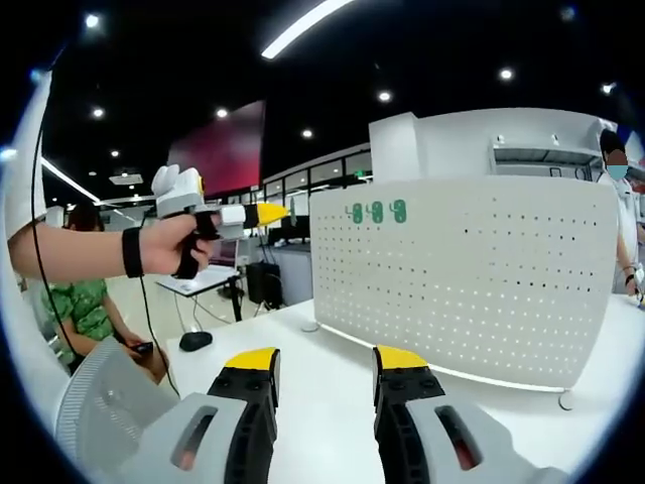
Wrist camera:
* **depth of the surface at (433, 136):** 2346 mm.
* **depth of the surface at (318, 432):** 229 mm.
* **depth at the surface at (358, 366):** 399 mm.
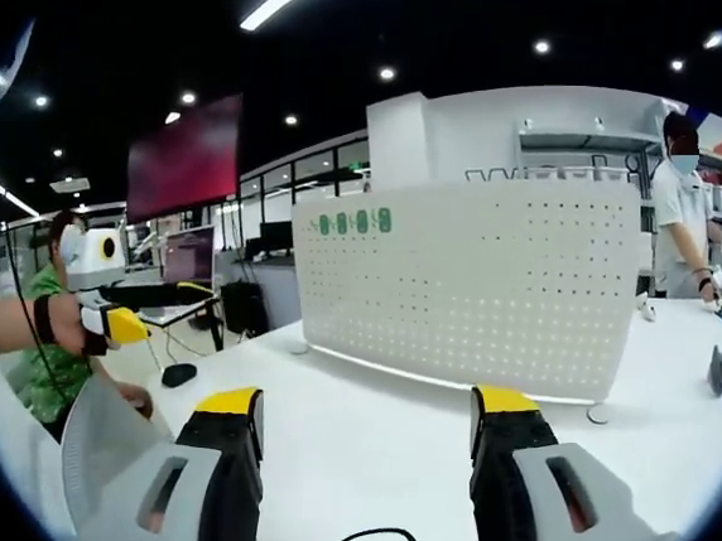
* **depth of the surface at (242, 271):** 2842 mm.
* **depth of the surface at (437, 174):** 2742 mm.
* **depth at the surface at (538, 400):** 355 mm.
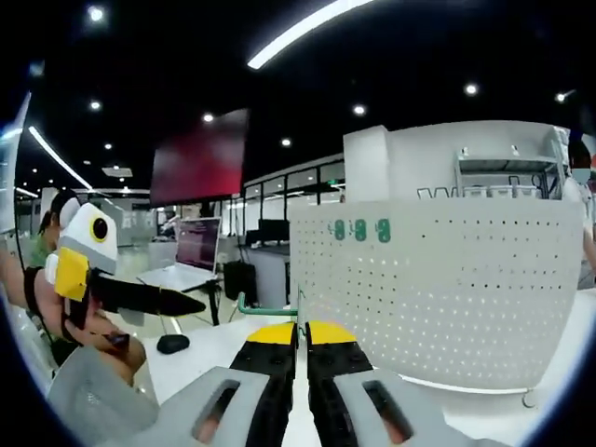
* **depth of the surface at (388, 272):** 343 mm.
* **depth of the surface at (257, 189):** 5665 mm.
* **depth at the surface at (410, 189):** 2430 mm.
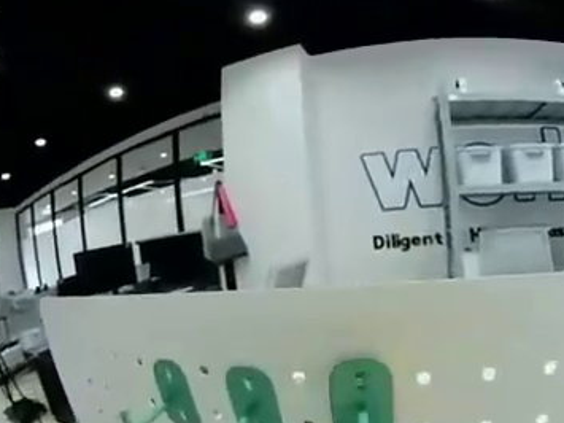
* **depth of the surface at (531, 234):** 1628 mm.
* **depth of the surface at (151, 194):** 3961 mm.
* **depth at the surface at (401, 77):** 2420 mm.
